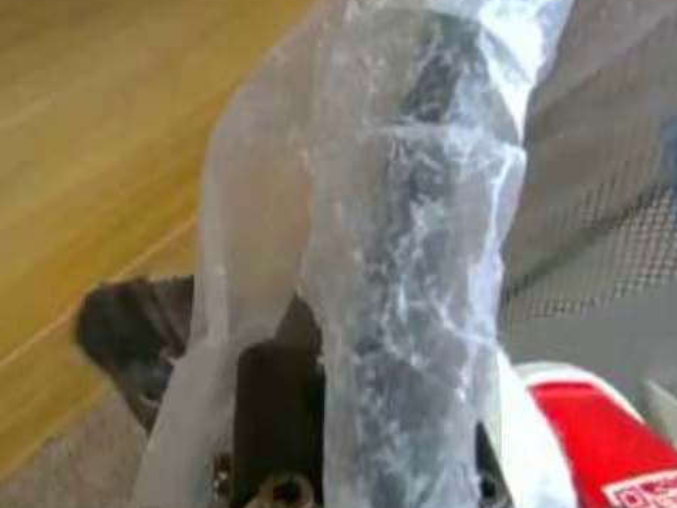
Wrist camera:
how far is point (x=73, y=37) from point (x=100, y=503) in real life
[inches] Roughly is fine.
10 inches.
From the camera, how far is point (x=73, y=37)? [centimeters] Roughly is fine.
52 centimeters.
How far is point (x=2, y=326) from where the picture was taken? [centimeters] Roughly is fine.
37 centimeters.
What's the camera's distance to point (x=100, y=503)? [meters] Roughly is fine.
0.43 meters.
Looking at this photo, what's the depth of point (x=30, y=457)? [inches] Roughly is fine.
17 inches.
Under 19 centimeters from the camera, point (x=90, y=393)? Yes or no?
No.
